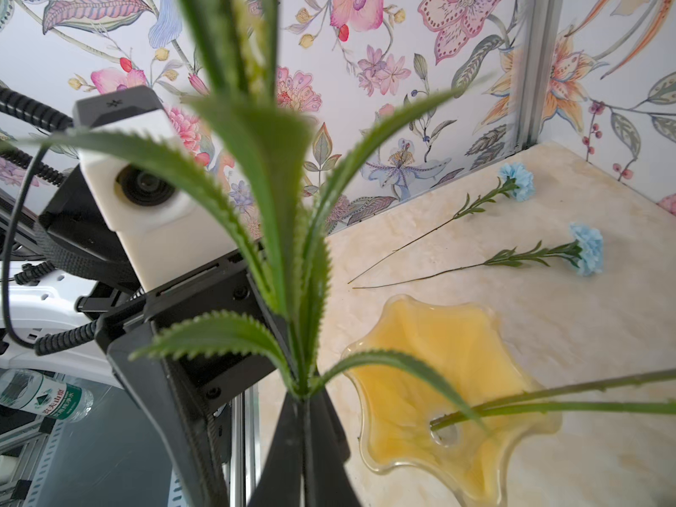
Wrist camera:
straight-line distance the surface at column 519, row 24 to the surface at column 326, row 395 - 680 millimeters
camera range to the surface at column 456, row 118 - 618 millimeters
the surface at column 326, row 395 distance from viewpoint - 96 millimeters
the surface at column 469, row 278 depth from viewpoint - 525 millimeters
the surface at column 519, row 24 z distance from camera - 528 millimeters
